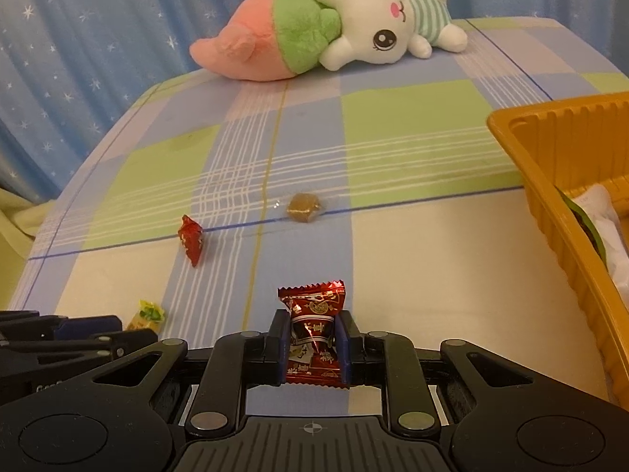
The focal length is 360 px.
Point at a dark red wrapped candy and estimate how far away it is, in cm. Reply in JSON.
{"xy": [313, 333], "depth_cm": 13.9}
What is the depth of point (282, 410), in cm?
18.0
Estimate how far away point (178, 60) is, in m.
0.633
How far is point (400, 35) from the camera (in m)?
0.367
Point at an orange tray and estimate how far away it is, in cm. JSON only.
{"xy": [549, 210], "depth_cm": 14.0}
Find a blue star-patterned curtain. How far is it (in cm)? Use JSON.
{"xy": [76, 25], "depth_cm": 56.0}
